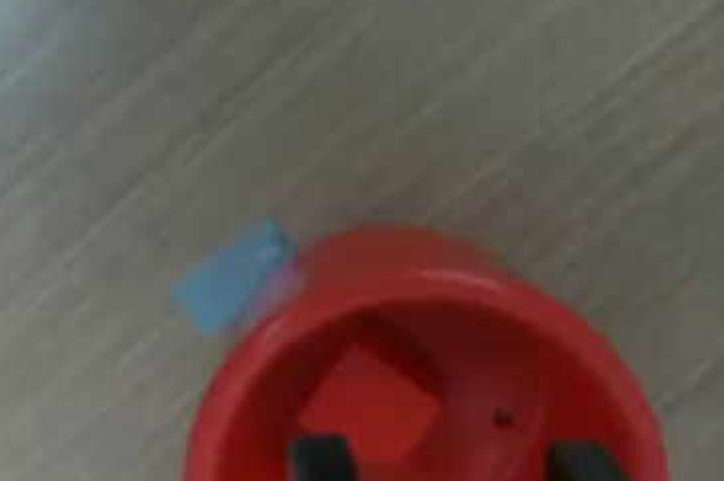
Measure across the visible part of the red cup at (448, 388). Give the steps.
Actual size ≈ 8.4 cm
Endpoints: (204, 401), (634, 379)
Size in the image = sqrt((634 - 204)^2 + (401 - 379)^2) = 431 px
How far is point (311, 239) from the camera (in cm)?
31.5
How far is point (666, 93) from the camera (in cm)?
30.5
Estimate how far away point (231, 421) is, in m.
0.247
